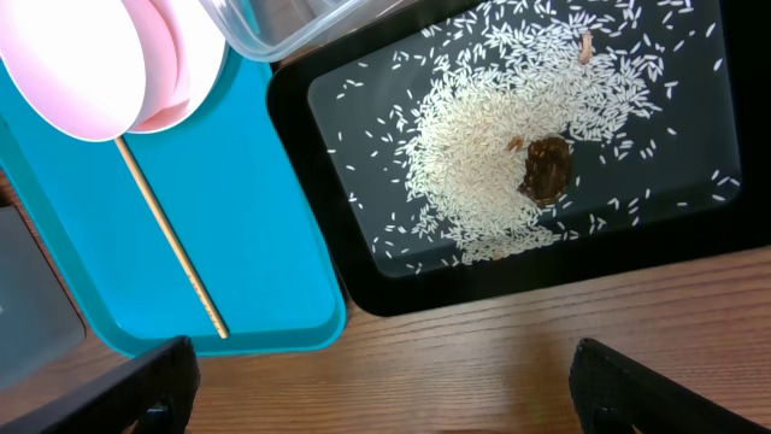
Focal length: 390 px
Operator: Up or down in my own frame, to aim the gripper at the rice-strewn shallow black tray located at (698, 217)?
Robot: Down
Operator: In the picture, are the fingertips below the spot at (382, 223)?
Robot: Yes
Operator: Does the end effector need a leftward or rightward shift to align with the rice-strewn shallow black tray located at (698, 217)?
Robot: Right
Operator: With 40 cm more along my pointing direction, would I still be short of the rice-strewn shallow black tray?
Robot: No
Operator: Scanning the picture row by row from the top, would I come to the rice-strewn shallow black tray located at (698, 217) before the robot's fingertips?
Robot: Yes
